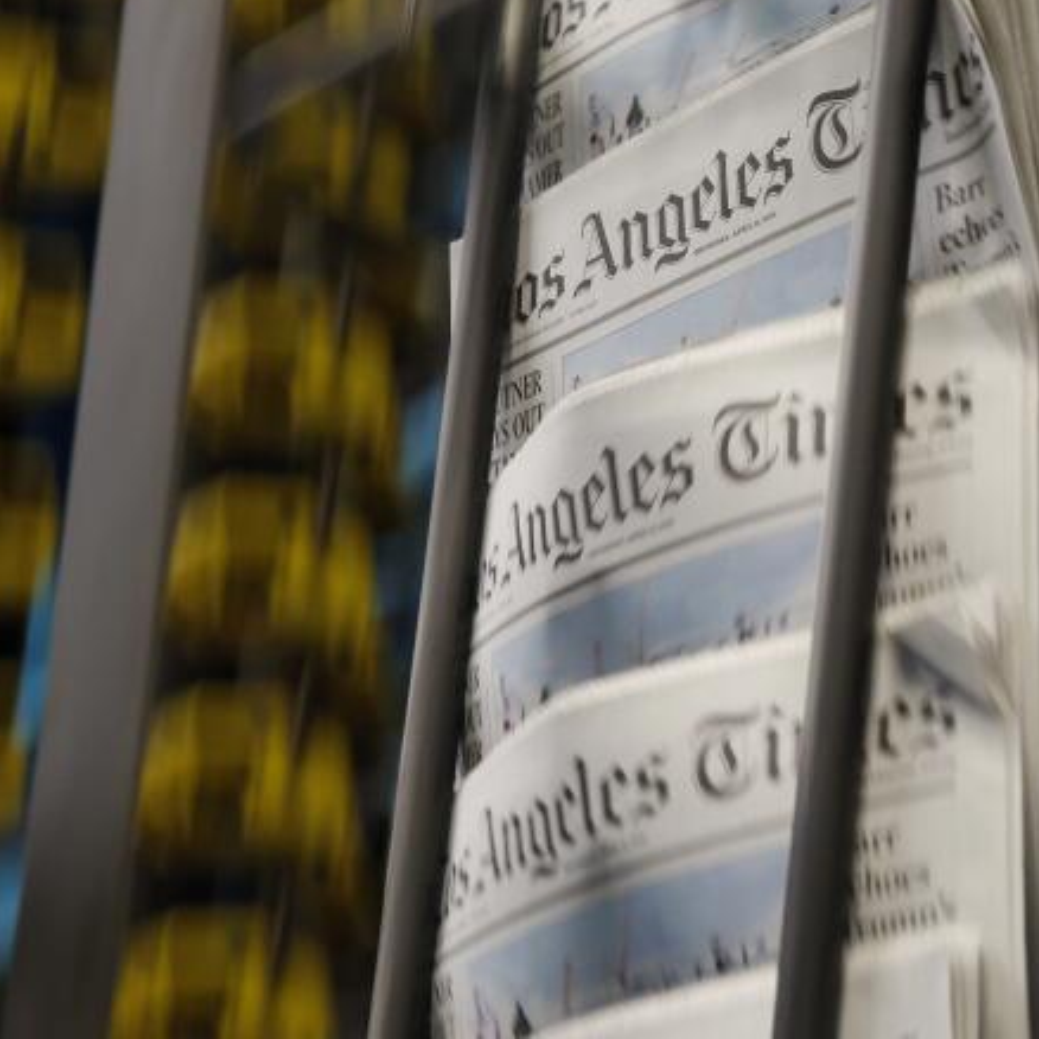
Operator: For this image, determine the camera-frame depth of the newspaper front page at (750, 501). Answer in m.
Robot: 2.01
